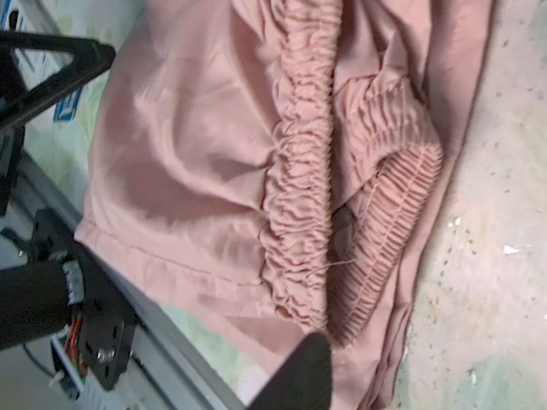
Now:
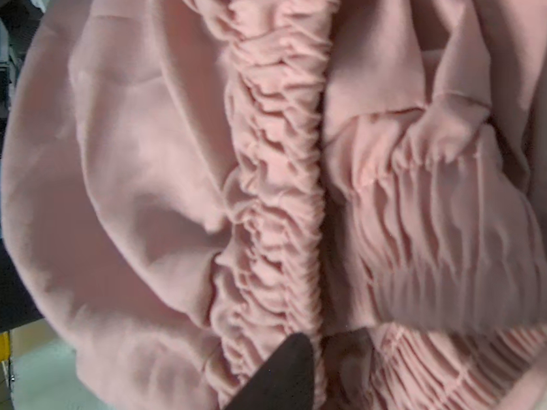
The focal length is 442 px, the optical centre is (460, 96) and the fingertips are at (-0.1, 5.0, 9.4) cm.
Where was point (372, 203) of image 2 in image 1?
[357, 117]
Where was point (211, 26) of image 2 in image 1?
[274, 48]
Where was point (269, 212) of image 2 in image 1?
[303, 134]
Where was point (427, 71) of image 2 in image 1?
[379, 58]
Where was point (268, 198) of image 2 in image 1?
[303, 126]
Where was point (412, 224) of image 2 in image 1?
[376, 117]
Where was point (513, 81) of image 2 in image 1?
[416, 61]
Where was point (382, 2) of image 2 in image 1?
[358, 31]
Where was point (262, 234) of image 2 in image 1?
[296, 151]
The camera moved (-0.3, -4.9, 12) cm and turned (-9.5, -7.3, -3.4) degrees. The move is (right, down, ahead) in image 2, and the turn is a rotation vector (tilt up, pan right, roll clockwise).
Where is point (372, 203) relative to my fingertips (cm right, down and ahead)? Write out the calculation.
Same point in image 1: (357, 117)
Lens distortion: small
Without the rotation = (357, 117) rotated by (9.5, 7.3, 3.4) degrees = (416, 39)
Disparity in y = 39 - 203 = -164 px
Pixels from centre = 39 - 96 = -57 px
Depth = (focal length * move down - pixels from centre * move ahead) / disparity = (442 * (-4.9) - (-57) * 12) / (-164) = (-2165.8 - (-684)) / (-164) = -1481.8 / (-164) = 9.0 cm
Right of the camera = (x - centre x) * depth / focal length = (372 - 460) * 9.0 / 442 = -1.8 cm
Down from the camera = (y - centre y) * depth / focal length = (203 - 96) * 9.0 / 442 = 2.2 cm
Offset = (right, down, depth) - fingertips = (-1.8, 2.2, 9.0) - (-0.1, 5.0, 9.4) = (-1.7, -2.8, -0.4) cm
Between the fingers? no
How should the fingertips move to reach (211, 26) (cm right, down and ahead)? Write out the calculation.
Same point in image 1: (274, 48)
Lens distortion: small
Without the rotation = (274, 48) rotated by (9.5, 7.3, 3.4) degrees = (338, -34)
Disparity in x = 338 - 211 = 127 px
Pixels from centre = 338 - 460 = -122 px
Depth = (focal length * move right - pixels from centre * move ahead) / disparity = (442 * (-0.3) - (-122) * 12) / 127 = (-132.6 - (-1464)) / 127 = 1331.4 / 127 = 10.5 cm
Right of the camera = (x - centre x) * depth / focal length = (211 - 460) * 10.5 / 442 = -5.9 cm
Down from the camera = (y - centre y) * depth / focal length = (26 - 96) * 10.5 / 442 = -1.7 cm
Offset = (right, down, depth) - fingertips = (-5.9, -1.7, 10.5) - (-0.1, 5.0, 9.4) = (-5.8, -6.7, 1.1) cm
Between the fingers? no
